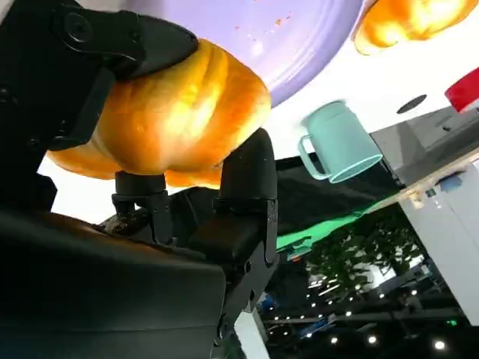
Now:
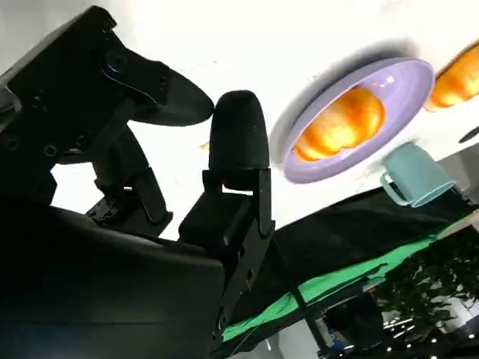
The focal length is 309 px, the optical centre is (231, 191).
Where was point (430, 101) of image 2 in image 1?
[363, 35]
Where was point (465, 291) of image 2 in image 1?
[382, 260]
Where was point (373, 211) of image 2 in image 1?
[302, 182]
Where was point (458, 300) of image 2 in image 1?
[376, 267]
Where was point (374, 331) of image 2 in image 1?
[300, 290]
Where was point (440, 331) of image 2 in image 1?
[357, 292]
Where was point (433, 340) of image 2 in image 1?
[351, 299]
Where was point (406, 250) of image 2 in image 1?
[330, 225]
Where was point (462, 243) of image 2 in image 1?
[387, 216]
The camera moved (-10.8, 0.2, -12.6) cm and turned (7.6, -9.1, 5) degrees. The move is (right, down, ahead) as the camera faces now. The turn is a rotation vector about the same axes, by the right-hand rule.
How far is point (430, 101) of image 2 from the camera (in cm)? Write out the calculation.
Same point in image 1: (363, 35)
Lens distortion: small
Corrected for the turn = (363, 35) rotated by (-7.6, 9.1, -5) degrees = (402, 61)
Shift in y = 61 − 101 = -40 px
Pixels from centre = 61 − 191 = -130 px
Depth = (focal length × move down − pixels from centre × move ahead) / shift = (309 × 0.2 − (-130) × (-12.6)) / (-40) = (61.8 − 1638) / (-40) = -1576.2 / (-40) = 39.4 cm
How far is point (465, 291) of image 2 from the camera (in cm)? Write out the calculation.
Same point in image 1: (382, 260)
Lens distortion: small
Corrected for the turn = (382, 260) rotated by (-7.6, 9.1, -5) degrees = (465, 296)
Shift in y = 296 − 291 = 5 px, too small to triangulate
Estimated depth ≈ 367.7 cm
